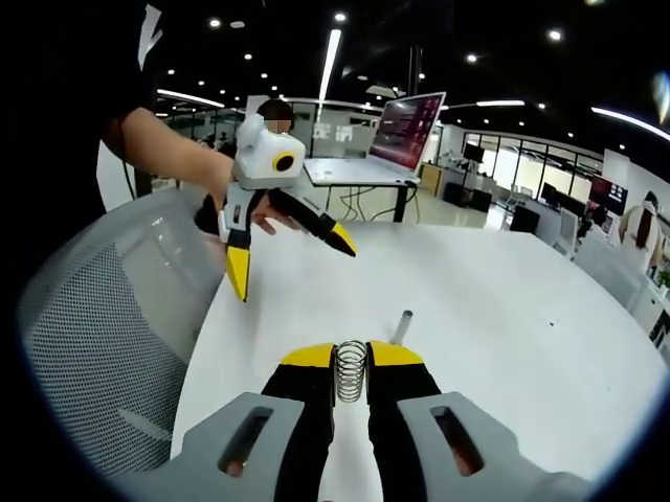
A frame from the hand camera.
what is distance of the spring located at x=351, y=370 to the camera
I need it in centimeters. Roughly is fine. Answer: approximately 11 centimeters
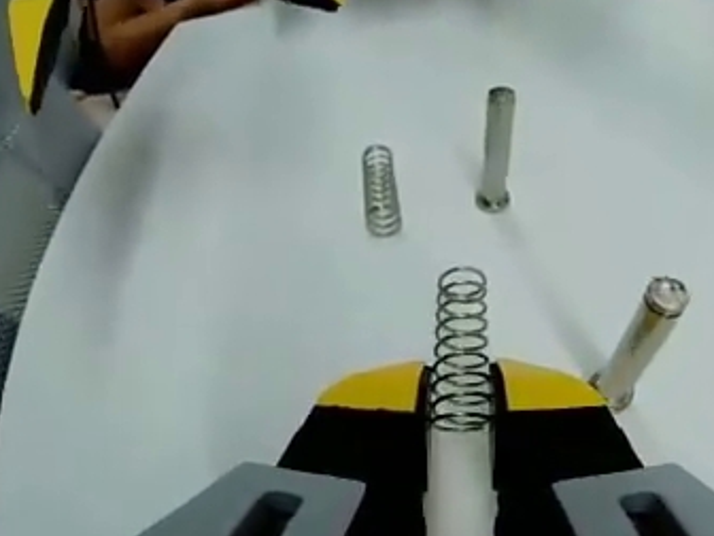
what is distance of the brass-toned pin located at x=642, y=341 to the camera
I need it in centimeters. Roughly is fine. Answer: approximately 10 centimeters
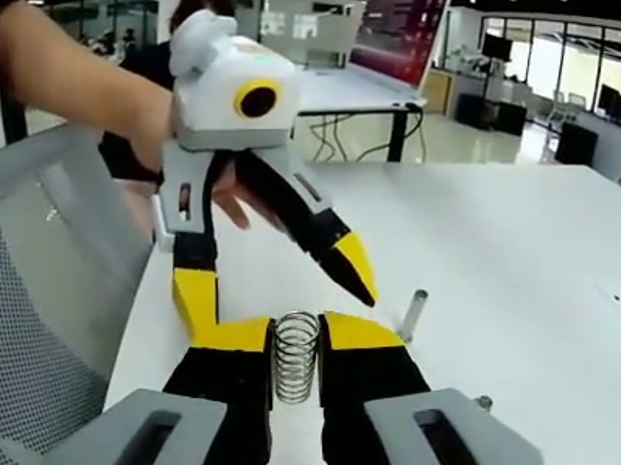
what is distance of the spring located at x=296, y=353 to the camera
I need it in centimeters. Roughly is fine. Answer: approximately 12 centimeters
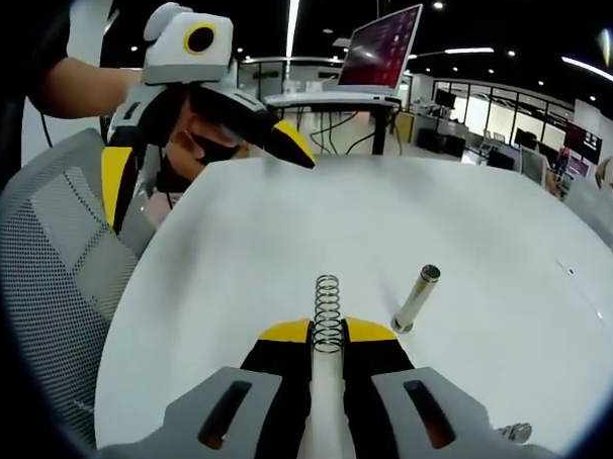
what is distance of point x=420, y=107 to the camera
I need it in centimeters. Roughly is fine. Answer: approximately 406 centimeters
